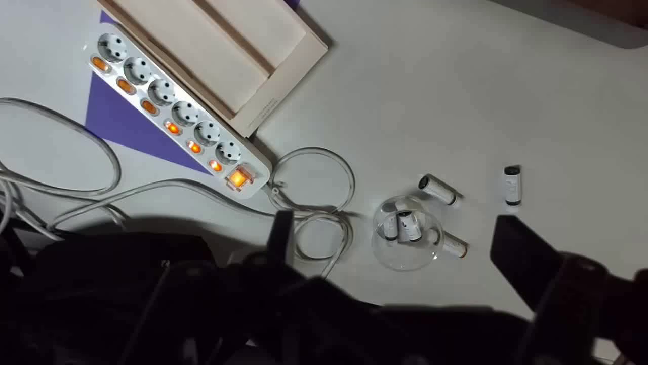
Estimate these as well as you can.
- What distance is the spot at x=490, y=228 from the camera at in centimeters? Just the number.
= 68.2
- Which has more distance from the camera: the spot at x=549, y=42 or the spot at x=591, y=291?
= spot at x=549, y=42
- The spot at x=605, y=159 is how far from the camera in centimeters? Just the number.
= 63.3
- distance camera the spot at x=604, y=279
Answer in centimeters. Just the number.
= 11.1
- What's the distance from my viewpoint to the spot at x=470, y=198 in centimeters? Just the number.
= 65.8
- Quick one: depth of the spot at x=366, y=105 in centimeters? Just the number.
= 58.7
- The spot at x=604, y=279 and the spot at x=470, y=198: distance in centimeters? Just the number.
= 57.3
